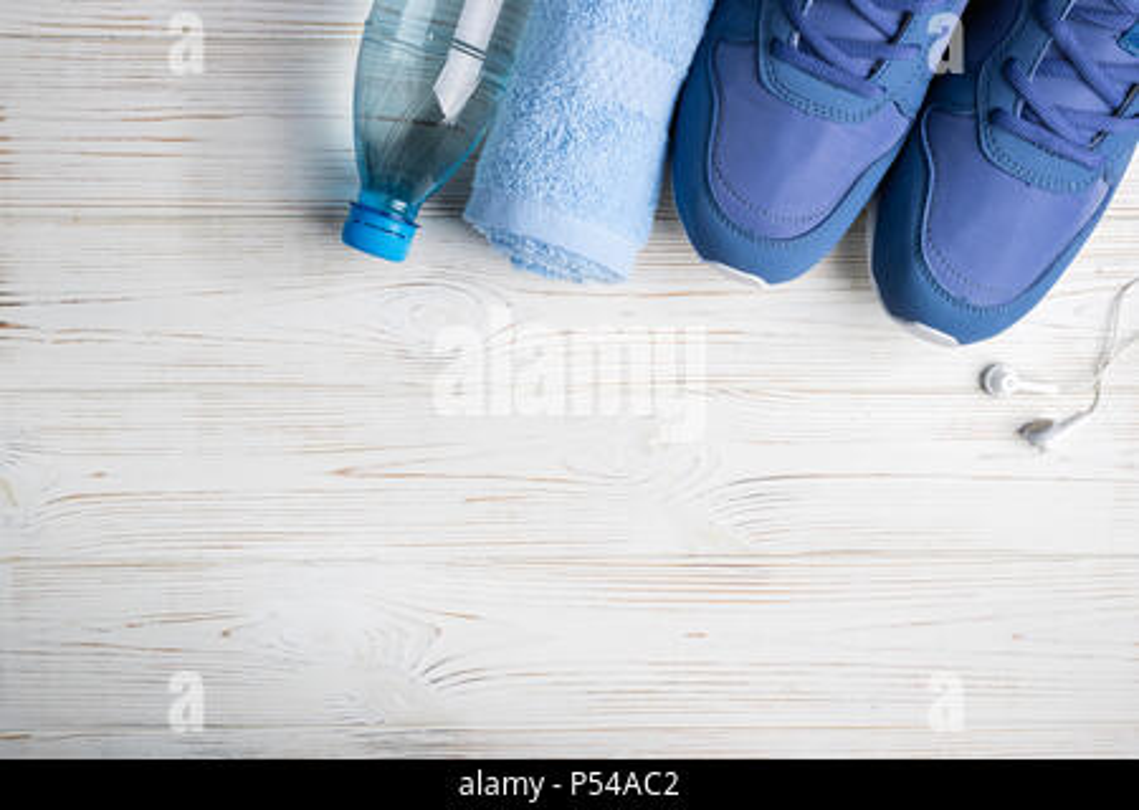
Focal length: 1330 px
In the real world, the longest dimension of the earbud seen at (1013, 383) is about 3.4cm.
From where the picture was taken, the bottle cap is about 53.4cm away.
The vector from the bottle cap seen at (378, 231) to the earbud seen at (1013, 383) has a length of 28.3cm.
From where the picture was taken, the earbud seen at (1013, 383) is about 58.6cm away.
